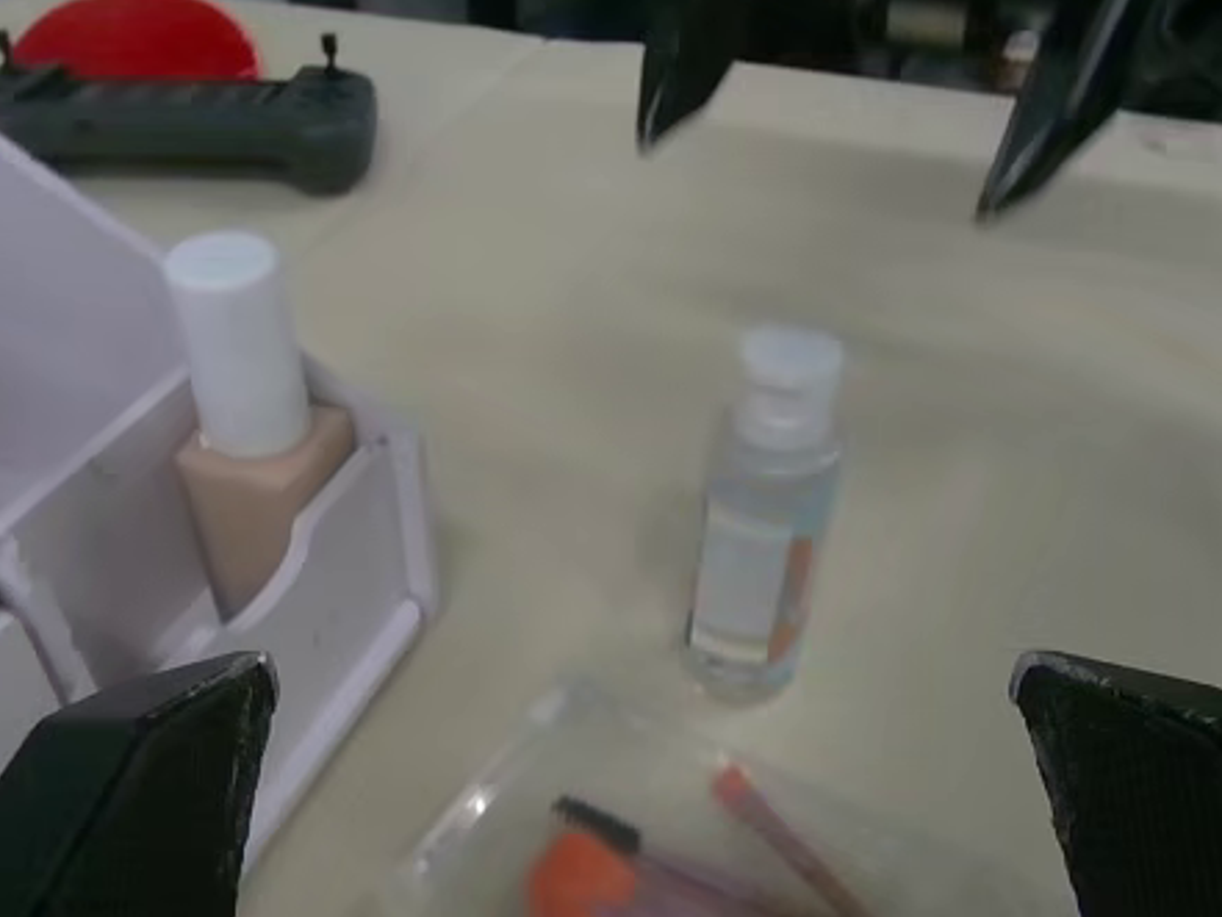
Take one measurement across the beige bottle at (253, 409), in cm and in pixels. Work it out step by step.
Real size ≈ 6.9 cm
Edge pixels: (203, 235), (290, 533)
Size in pixels = √((290 - 203)² + (533 - 235)²) = 310 px
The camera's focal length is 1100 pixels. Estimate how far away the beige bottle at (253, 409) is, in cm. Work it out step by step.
Distance from the camera = focal length · real size / size in pixels = 1100 · 6.9 / 310 = 24.5 cm
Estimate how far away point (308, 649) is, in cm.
26.2
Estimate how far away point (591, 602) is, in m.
0.322
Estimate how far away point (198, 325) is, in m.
0.232
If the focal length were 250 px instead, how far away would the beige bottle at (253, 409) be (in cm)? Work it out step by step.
Distance from the camera = focal length · real size / size in pixels = 250 · 6.9 / 310 = 5.6 cm
